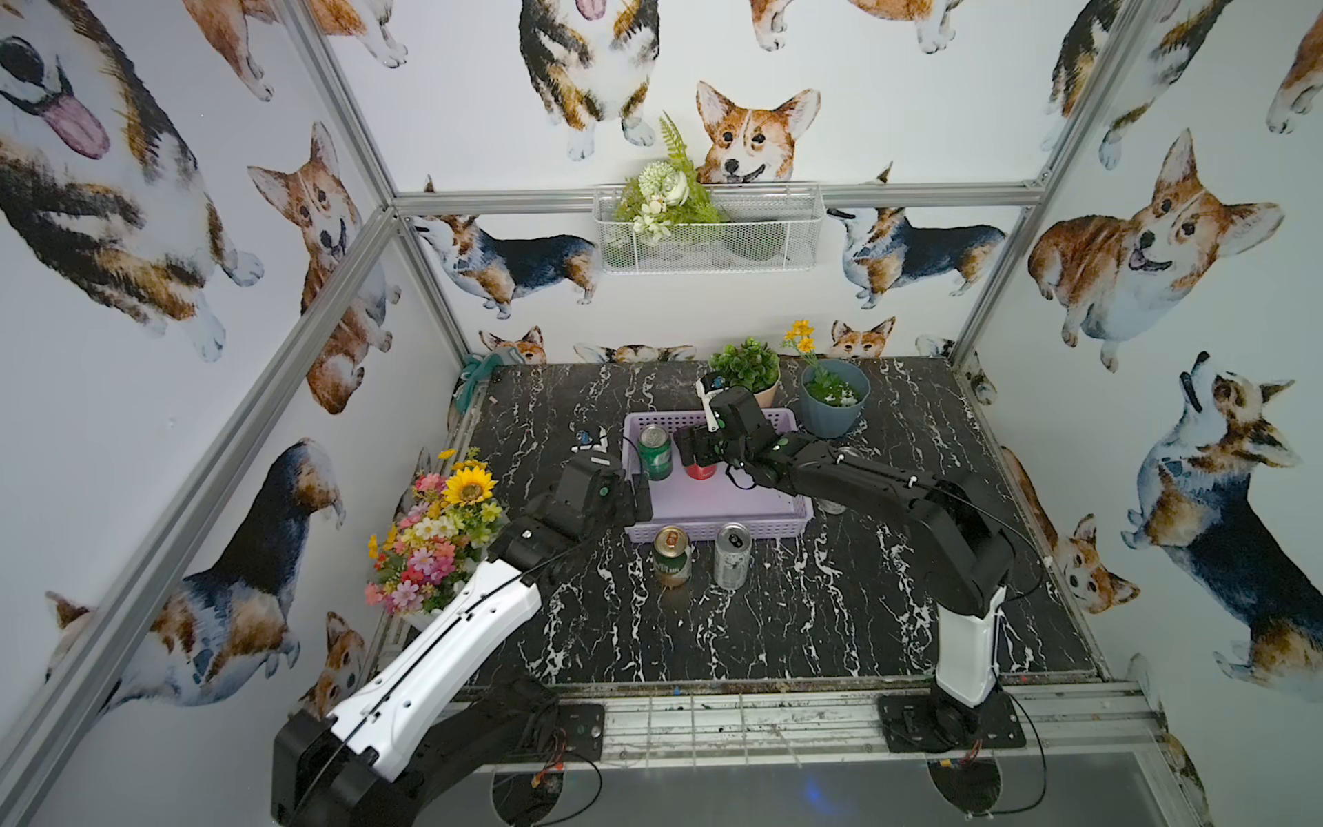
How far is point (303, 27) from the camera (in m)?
0.722
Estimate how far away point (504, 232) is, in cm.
101.3
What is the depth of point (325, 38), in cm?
75.7
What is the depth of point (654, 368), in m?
1.242
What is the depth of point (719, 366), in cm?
104.3
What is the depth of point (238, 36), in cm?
64.1
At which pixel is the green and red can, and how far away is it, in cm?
(671, 553), 82.4 cm
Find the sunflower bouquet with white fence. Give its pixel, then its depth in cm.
(449, 524), 77.9 cm
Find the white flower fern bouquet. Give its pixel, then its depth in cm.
(665, 194), 79.6 cm
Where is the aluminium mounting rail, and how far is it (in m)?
(646, 728), 0.764 m
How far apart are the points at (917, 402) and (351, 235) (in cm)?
114.9
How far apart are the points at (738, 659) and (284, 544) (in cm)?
67.3
